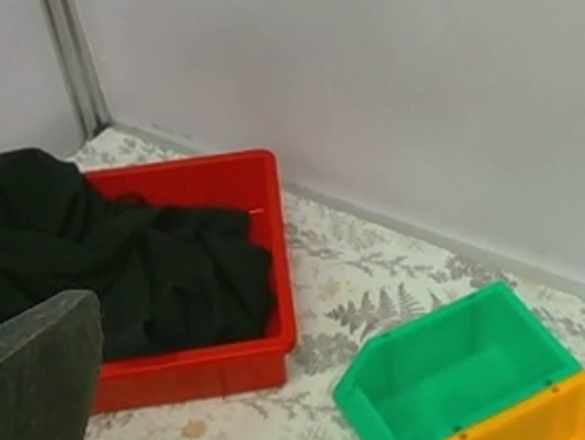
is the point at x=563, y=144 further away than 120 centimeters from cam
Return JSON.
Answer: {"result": false}
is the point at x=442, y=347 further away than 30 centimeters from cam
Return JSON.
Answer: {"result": true}
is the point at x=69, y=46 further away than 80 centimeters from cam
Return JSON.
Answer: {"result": true}
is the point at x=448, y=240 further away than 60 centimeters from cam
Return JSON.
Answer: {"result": true}
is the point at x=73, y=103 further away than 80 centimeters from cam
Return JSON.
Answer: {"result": true}
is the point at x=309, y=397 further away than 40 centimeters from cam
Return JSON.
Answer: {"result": true}
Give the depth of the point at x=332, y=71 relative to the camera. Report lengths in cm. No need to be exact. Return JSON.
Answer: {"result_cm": 94}
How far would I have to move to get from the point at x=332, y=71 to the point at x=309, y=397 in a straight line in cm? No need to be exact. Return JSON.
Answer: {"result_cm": 33}
